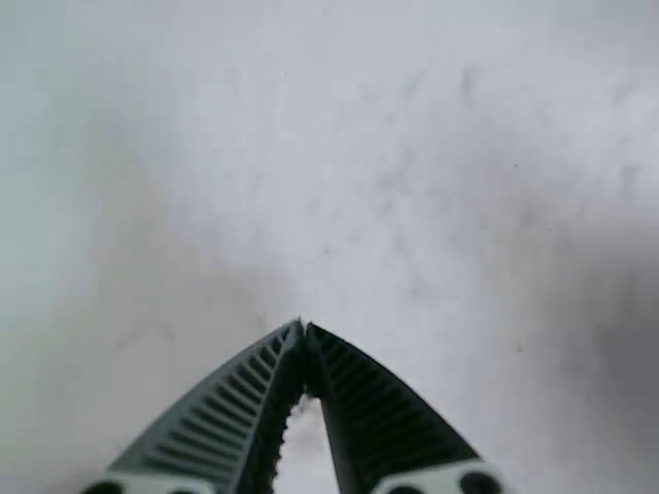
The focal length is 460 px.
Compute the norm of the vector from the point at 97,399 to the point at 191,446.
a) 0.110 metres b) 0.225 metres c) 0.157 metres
a)
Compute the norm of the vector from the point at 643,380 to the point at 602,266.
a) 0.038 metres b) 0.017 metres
a)
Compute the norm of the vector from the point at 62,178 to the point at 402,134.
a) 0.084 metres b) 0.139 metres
b)
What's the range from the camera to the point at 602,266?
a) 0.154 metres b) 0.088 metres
a)
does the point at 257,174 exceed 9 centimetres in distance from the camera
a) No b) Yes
b)
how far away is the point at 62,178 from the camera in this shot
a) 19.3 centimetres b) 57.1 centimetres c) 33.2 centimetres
a)
